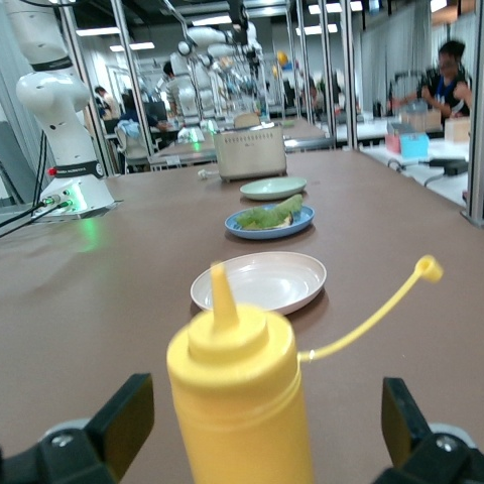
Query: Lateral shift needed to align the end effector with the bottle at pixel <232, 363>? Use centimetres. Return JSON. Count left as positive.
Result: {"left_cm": 1.6}
